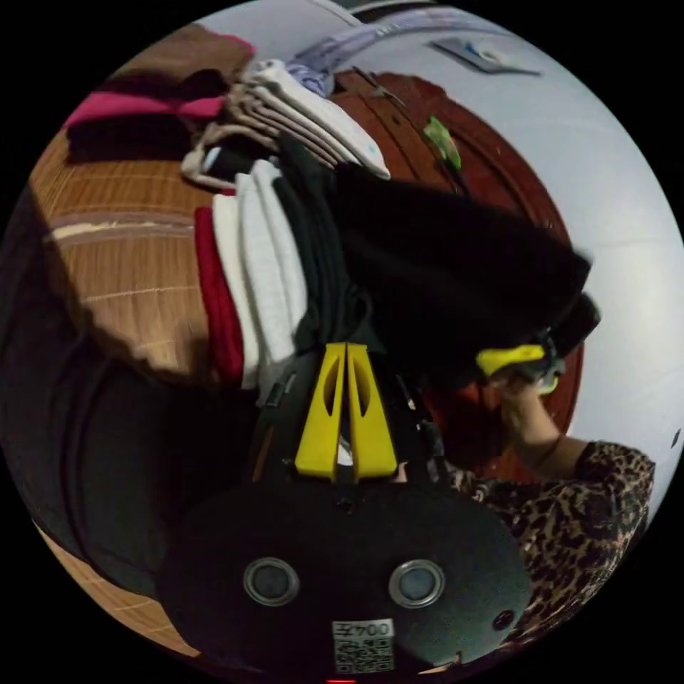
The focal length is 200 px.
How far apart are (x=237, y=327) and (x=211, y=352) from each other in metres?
0.06

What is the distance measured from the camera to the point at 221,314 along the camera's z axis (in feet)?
0.71

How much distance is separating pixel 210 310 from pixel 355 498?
10.31 inches

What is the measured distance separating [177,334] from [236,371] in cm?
9.2

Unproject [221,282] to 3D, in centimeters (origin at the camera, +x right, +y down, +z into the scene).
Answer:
(-15.5, -8.3, 21.6)

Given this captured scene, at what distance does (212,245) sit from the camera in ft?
0.70

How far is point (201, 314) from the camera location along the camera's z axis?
0.22m

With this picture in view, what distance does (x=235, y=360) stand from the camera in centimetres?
21.5

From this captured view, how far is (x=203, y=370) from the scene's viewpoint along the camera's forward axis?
0.22 metres

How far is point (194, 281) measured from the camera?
213mm

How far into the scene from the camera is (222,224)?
0.18 m

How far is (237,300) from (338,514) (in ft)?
0.69

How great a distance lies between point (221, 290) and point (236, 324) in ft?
0.17

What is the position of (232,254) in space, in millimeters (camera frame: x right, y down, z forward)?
(-123, -103, 187)

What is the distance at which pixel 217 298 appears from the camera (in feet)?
0.72

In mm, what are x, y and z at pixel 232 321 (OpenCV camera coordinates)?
(-132, -32, 214)

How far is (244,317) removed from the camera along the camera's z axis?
0.641ft
